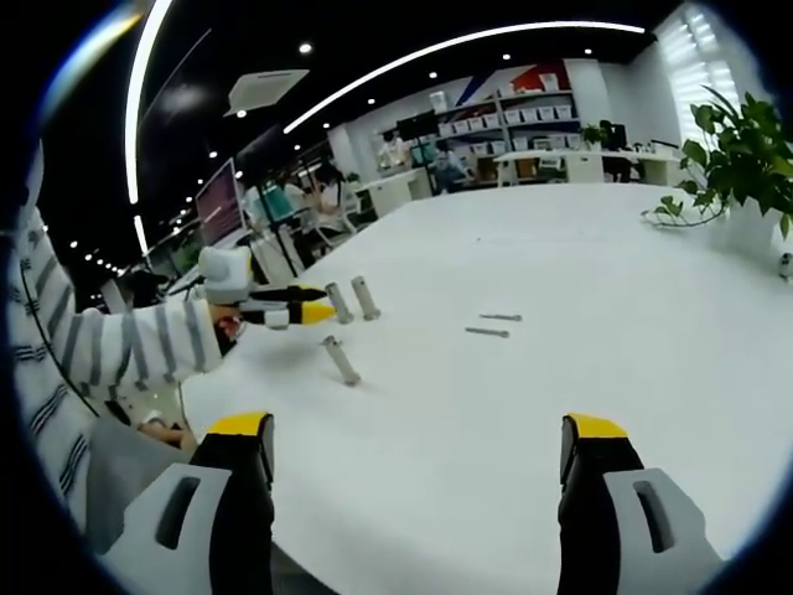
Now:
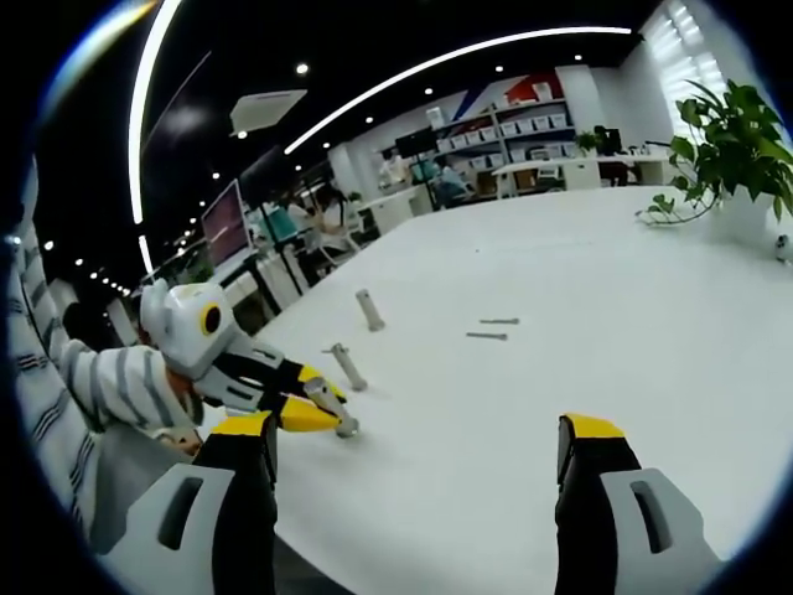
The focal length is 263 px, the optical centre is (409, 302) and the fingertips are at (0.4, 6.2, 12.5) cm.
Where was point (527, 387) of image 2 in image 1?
[527, 389]
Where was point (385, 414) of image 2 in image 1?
[379, 410]
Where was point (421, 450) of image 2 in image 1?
[417, 450]
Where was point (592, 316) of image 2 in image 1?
[596, 317]
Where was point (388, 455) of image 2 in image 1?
[381, 452]
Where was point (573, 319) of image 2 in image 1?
[576, 318]
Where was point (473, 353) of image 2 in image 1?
[472, 349]
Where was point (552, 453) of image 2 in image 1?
[554, 453]
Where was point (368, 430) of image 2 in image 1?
[361, 426]
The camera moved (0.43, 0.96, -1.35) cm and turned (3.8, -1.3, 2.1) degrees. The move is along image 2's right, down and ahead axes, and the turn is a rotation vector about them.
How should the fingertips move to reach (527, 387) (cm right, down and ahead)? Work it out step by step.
Match in image 1: (527, 389)
Lens distortion: large, but it has little effect on this depth
Corrected for the turn = (527, 389) rotated by (-3.8, 1.3, -2.1) degrees = (541, 405)
Disparity in y = 405 - 387 = 18 px
Pixels from centre = 405 - 302 = 103 px
Depth = (focal length * move down - pixels from centre * move ahead) / disparity = (263 * 0.96 - 103 * (-1.35)) / 18 = (252.48 - (-139.05)) / 18 = 391.53 / 18 = 21.8 cm
Right of the camera ≈ 11.0 cm
Down from the camera ≈ 7.8 cm
Offset = (right, down, depth) - fingertips = (11.0, 7.8, 21.8) - (0.4, 6.2, 12.5) = (10.6, 1.6, 9.3) cm
Would the fingertips close on that exact spot? no
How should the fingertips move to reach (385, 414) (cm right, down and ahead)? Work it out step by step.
Match in image 1: (379, 410)
Lens distortion: small
Corrected for the turn = (379, 410) rotated by (-3.8, 1.3, -2.1) degrees = (389, 432)
Disparity in y = 432 - 414 = 18 px
Pixels from centre = 432 - 302 = 130 px
Depth = (focal length * move down - pixels from centre * move ahead) / disparity = (263 * 0.96 - 130 * (-1.35)) / 18 = (252.48 - (-175.5)) / 18 = 427.98 / 18 = 23.8 cm
Right of the camera ≈ -2.3 cm
Down from the camera ≈ 10.9 cm
Offset = (right, down, depth) - fingertips = (-2.3, 10.9, 23.8) - (0.4, 6.2, 12.5) = (-2.7, 4.7, 11.3) cm
Would the fingertips close on that exact spot? no
